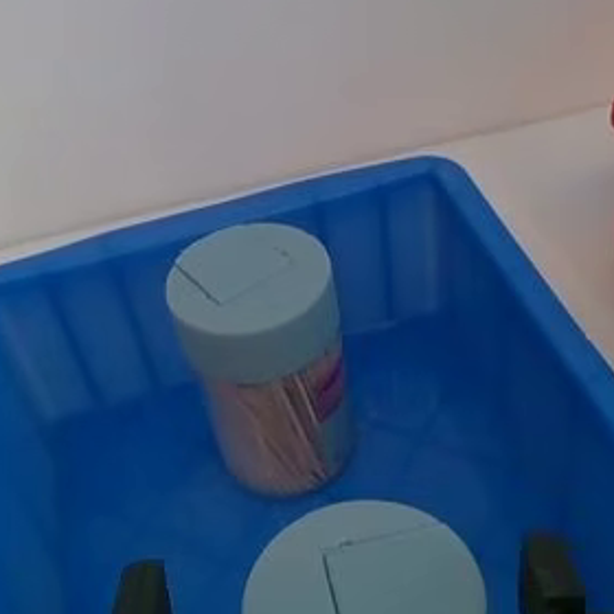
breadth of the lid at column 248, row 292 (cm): 4
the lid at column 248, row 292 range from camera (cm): 24
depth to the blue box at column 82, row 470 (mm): 304
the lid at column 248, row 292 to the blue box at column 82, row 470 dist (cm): 11
